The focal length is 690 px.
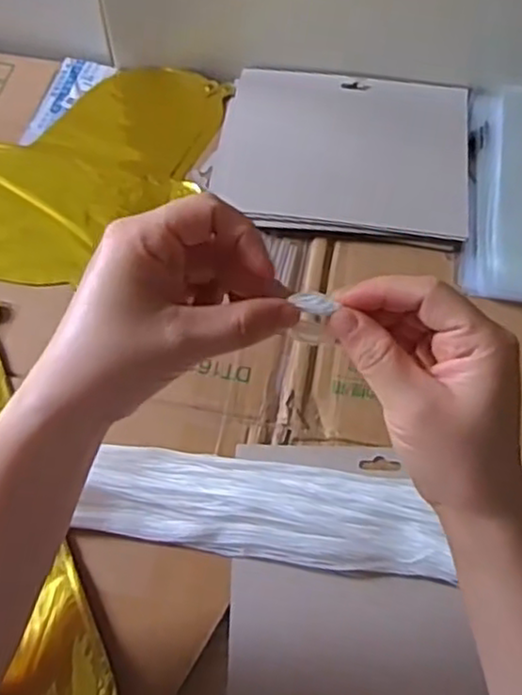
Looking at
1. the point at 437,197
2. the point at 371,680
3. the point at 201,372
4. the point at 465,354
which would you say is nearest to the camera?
the point at 465,354

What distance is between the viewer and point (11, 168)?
0.580 meters

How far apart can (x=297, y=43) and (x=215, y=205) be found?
48.3cm

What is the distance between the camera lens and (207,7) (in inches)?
25.89

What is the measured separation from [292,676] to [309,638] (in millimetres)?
25

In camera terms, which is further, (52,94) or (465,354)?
(52,94)

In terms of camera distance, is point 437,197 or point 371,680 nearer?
point 371,680

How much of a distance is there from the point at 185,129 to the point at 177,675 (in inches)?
17.24

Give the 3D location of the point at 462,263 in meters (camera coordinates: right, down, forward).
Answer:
(0.157, -0.065, 0.547)

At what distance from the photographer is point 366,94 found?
62.9cm

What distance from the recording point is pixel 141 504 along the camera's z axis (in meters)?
0.436

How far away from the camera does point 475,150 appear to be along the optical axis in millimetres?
589

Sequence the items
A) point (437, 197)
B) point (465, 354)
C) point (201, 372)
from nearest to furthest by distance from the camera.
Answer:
point (465, 354) → point (201, 372) → point (437, 197)

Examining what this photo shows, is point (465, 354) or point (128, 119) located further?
point (128, 119)

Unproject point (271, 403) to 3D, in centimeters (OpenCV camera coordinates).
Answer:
(0.7, 4.0, 48.9)

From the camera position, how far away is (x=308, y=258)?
0.551 metres

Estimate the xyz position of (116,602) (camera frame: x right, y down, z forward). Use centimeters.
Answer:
(-8.9, 15.7, 42.1)

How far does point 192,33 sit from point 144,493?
0.454 metres

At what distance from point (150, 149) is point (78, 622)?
38.5cm

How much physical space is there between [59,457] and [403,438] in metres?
0.145

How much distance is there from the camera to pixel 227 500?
434 mm

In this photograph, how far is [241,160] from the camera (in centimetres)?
60.0

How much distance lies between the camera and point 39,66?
2.134 feet
